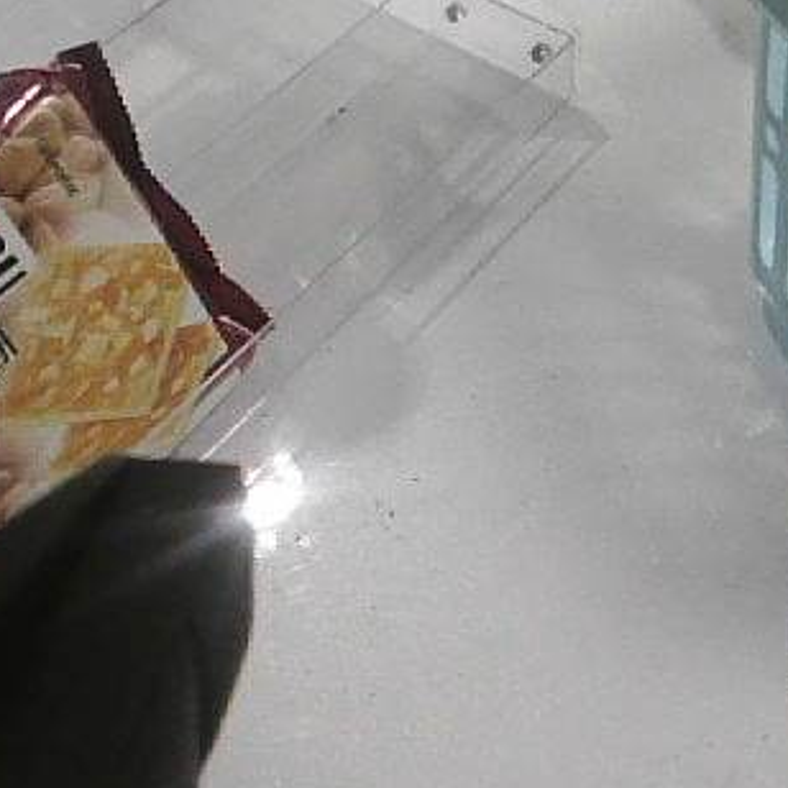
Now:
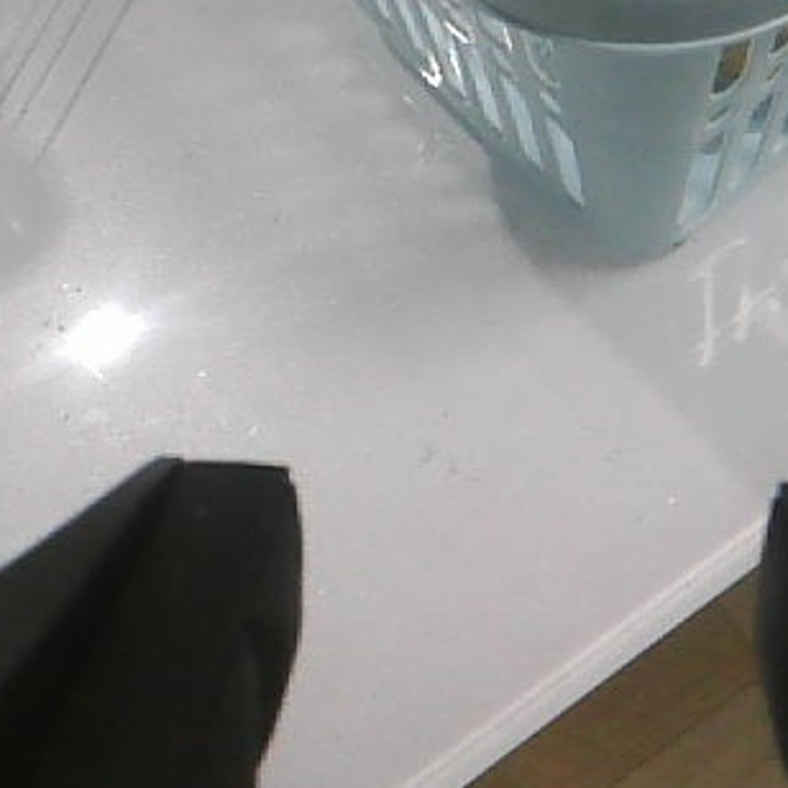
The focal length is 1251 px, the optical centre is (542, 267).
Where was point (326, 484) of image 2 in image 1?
[618, 770]
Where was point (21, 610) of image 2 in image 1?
on the gripper
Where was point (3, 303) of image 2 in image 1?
[342, 470]
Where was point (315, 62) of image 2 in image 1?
[695, 322]
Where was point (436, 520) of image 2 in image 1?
out of view
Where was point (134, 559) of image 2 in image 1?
on the gripper
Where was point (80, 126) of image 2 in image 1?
[456, 321]
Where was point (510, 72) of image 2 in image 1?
out of view
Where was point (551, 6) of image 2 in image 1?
out of view
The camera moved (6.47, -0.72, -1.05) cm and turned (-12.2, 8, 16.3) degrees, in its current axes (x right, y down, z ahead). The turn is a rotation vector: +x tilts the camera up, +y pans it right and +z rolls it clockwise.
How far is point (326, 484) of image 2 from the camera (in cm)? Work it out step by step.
Match in image 1: (618, 770)
Lens distortion: small
With the camera's turn undone = (618, 770) rotated by (12.2, -8, -16.3) degrees = (539, 468)
Shift in x = 539 - 326 = 213 px
Pixels from centre = 539 - 542 = -3 px
Depth = (focal length · move right - pixels from centre · move ahead) / shift = (1251 · 6.47 - (-3) · (-1.05)) / 213 = (8093.97 - 3.15) / 213 = 8090.82 / 213 = 38.0 cm
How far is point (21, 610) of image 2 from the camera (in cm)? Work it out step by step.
Match in image 1: it moves with the camera, so can't triangulate
Depth by eye ≈ 8.5 cm
